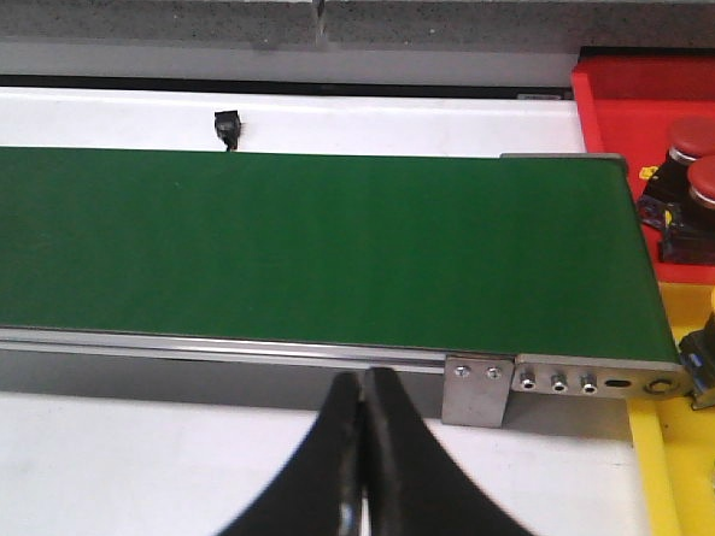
How far away does the point at 349,269 sit from the point where this was shot (centimeters)? Leave out the unit.
=> 32.6
How far away does the point at 72,437 sit from the point where this was shot (centimeters)? Leave out the unit.
=> 35.1
How far away does the point at 558,78 sit from the point where this was shot (centimeters)? Leave out the unit.
=> 52.3
How far away does the point at 77,43 sit from the point where this was shot (centimeters)? Leave out the unit.
=> 56.5
How far away does the point at 505,434 sit from the point where this was shot (centimeters)? Leave out the unit.
=> 33.2
How far away does the point at 480,82 sit from the point where this was shot (centimeters)? Leave out the unit.
=> 53.7
